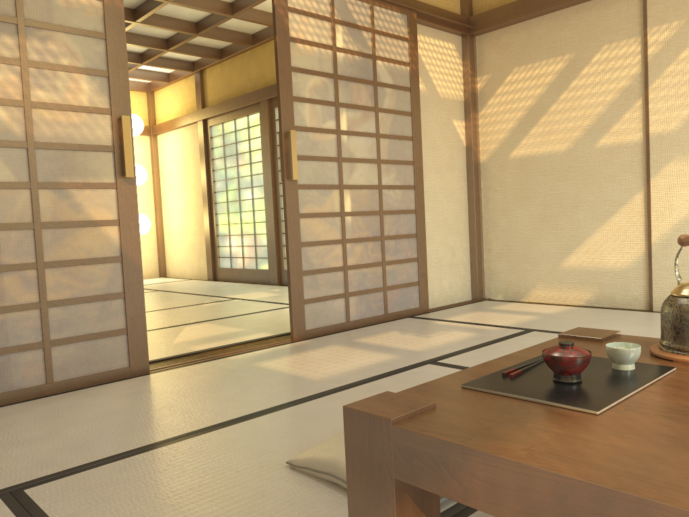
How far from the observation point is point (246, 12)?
628 cm

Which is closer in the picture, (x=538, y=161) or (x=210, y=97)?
(x=538, y=161)

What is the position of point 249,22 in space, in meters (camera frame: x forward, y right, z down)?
(6.77, -1.07, -2.68)

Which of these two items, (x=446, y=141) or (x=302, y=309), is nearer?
(x=302, y=309)

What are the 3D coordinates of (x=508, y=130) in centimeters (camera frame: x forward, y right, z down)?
(488, 134, -104)

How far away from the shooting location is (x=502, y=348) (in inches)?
125

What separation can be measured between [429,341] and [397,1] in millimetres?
2542

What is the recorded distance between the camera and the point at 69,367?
9.17ft

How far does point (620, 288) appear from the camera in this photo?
4.32m

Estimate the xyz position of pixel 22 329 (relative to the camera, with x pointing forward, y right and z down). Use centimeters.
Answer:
(266, -143, 32)

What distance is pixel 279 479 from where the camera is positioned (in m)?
1.67

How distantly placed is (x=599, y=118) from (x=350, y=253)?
2086mm

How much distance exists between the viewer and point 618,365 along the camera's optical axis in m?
1.35

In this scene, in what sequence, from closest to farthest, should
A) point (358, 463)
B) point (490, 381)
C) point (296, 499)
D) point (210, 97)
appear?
point (358, 463) < point (490, 381) < point (296, 499) < point (210, 97)

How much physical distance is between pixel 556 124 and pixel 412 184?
4.00 ft

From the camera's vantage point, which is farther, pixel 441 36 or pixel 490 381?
pixel 441 36

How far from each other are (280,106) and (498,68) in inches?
86.4

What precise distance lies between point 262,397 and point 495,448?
1.67m

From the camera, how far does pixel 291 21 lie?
144 inches

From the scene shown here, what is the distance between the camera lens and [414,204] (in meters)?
4.47

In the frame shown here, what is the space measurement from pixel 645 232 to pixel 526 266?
96 cm

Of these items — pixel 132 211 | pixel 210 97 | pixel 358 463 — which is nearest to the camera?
pixel 358 463

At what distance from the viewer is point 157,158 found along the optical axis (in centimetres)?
935
